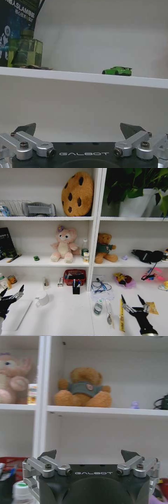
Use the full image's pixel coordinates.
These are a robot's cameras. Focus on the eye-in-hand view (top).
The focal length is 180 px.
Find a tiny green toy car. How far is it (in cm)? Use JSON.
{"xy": [117, 70], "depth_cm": 41.6}
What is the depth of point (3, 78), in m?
0.669
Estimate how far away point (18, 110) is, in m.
0.659
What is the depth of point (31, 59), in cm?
51.3
